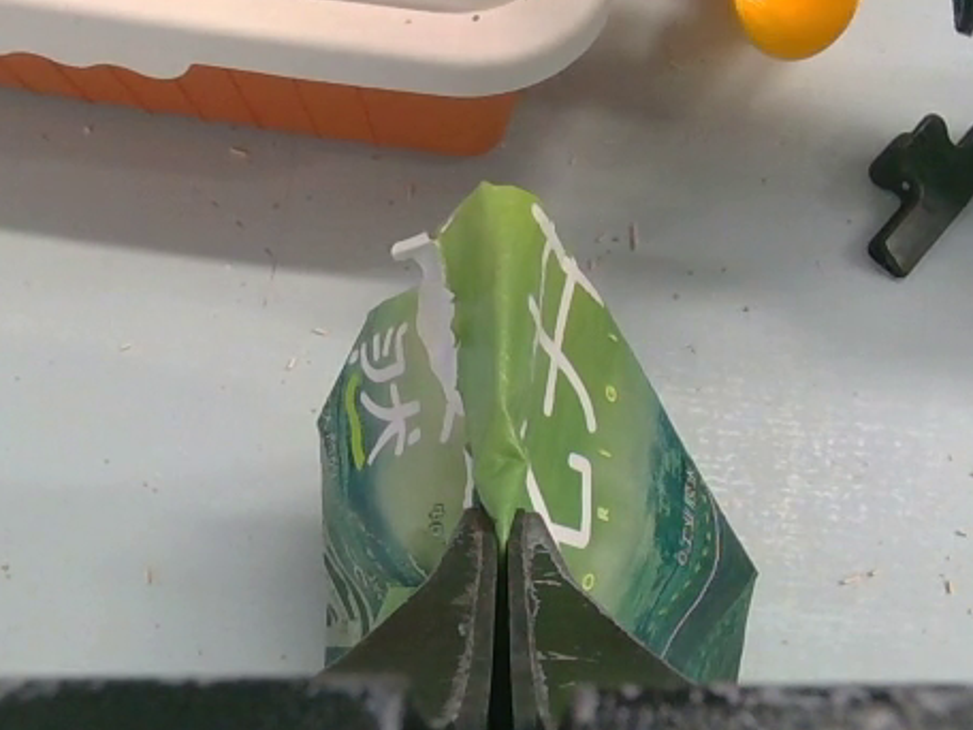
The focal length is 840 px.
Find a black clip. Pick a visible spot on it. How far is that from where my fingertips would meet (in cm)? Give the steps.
Where the fingertips would meet: at (502, 518), depth ≈ 14.9 cm
Black clip: at (935, 176), depth ≈ 37.8 cm
Ahead = object depth - fingertip depth = 37.8 - 14.9 = 22.9 cm
Right of the fingertips ≈ 19.5 cm
Down from the fingertips ≈ -12.8 cm
Total distance = sqrt(ahead^2 + right^2 + down^2) = sqrt(22.9^2 + 19.5^2 + (-12.8)^2) = 32.7 cm
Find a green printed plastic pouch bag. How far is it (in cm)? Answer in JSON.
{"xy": [502, 359], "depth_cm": 14.9}
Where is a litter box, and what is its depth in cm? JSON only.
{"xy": [327, 18], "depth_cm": 28.1}
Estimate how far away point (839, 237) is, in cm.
38.0
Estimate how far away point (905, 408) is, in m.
0.359
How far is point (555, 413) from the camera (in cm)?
16.5
